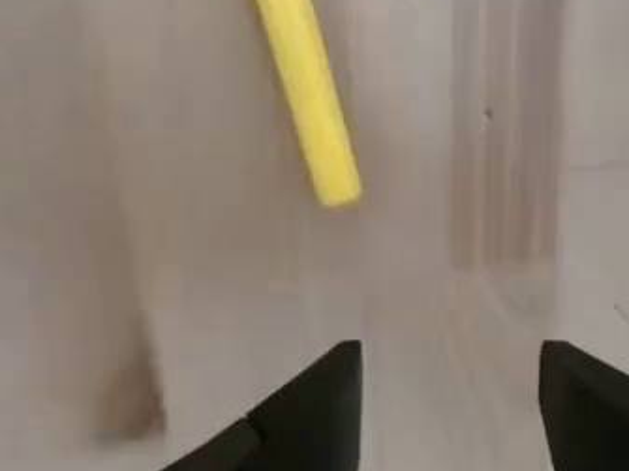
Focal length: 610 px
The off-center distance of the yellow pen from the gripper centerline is 28 mm left.
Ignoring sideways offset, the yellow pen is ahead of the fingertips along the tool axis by 17 mm.
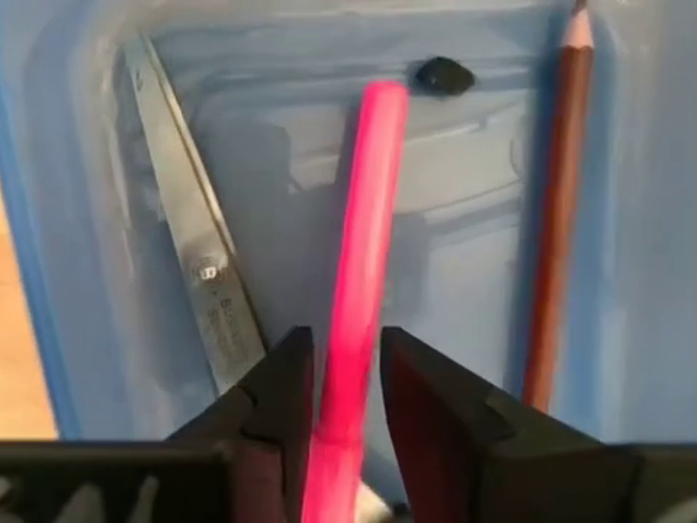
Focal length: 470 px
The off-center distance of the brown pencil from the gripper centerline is 50 mm right.
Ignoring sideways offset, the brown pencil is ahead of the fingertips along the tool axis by 14 mm.
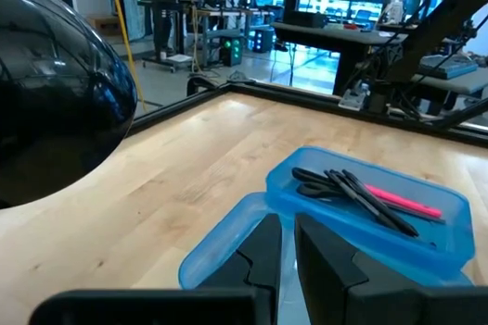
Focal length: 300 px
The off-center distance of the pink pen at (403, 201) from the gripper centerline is 177 mm right.
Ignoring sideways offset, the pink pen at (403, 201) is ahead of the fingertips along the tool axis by 251 mm.
